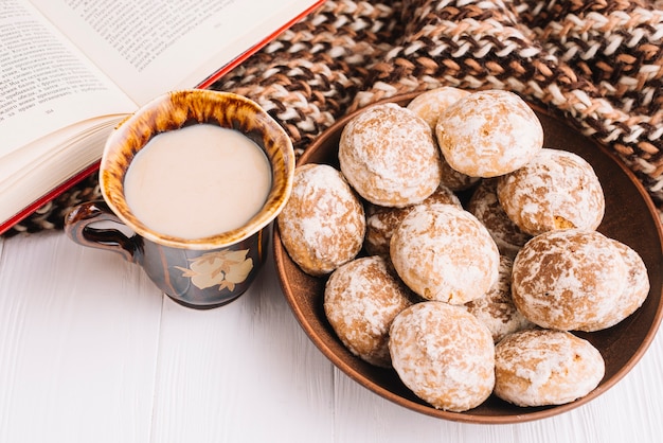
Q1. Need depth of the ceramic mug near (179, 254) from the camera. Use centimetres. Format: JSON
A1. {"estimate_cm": 47.8}

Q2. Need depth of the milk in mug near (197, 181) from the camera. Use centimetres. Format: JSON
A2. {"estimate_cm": 47.9}

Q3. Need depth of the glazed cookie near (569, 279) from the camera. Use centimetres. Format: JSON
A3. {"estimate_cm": 46.2}

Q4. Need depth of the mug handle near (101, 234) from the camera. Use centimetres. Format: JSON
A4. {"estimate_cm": 50.3}

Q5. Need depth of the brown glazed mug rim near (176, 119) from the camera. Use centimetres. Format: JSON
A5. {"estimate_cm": 49.3}

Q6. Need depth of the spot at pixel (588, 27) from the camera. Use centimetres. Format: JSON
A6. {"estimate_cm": 56.0}

